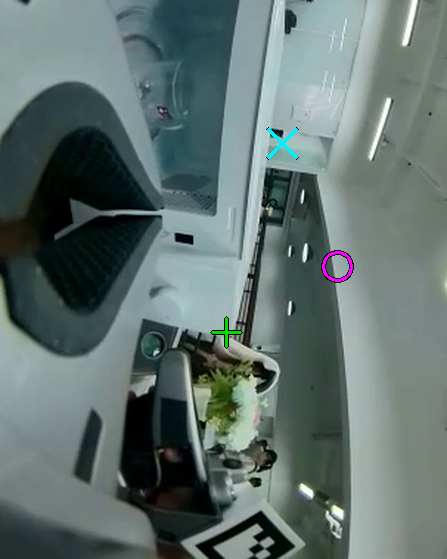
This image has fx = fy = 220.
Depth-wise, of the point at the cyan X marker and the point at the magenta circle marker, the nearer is the point at the magenta circle marker.
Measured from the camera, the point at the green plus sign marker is 0.3 metres away.
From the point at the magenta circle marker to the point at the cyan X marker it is 3.4 metres.
